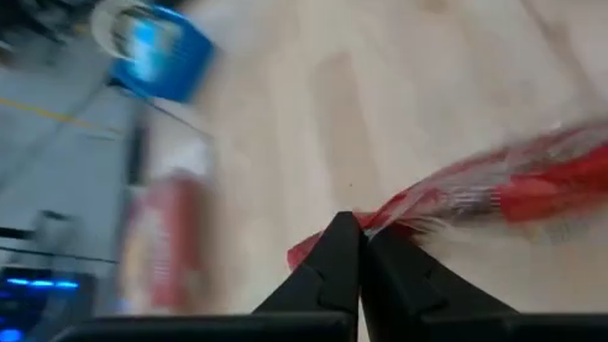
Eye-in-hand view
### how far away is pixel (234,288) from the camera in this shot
37.2 centimetres

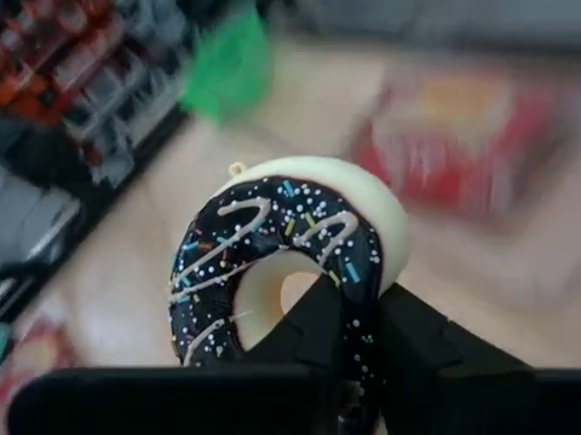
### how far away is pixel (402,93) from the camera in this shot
30.9 centimetres

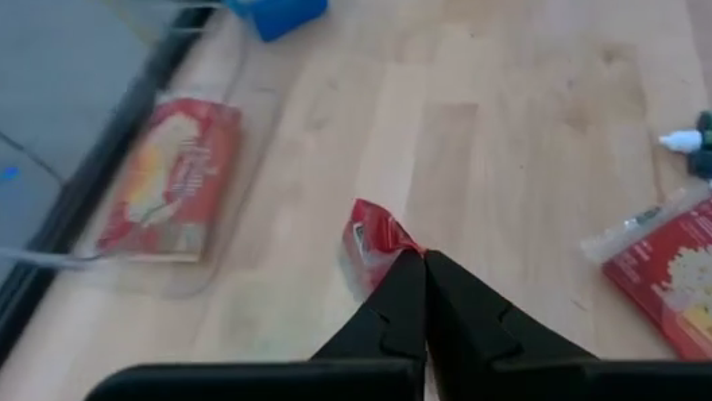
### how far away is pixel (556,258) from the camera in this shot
30.2 centimetres

